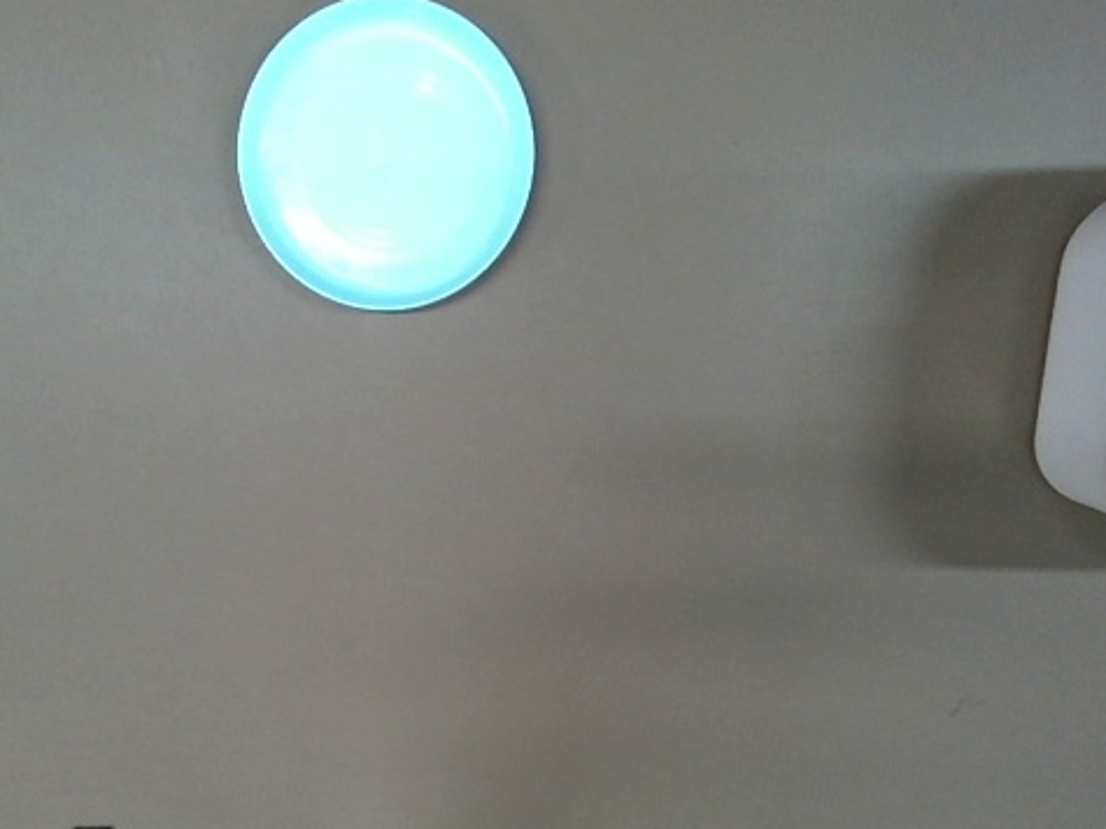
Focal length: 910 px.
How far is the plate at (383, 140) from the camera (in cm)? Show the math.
Actual span ≈ 18.4 cm
Edge pixels: (238, 151), (534, 151)
Span in pixels = 534 - 238 = 296 px
Depth = focal length × actual span / span in pixels = 910 × 18.4 / 296 = 56.6 cm
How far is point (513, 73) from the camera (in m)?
0.561
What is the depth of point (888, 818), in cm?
66.6
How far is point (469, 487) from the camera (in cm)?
62.2
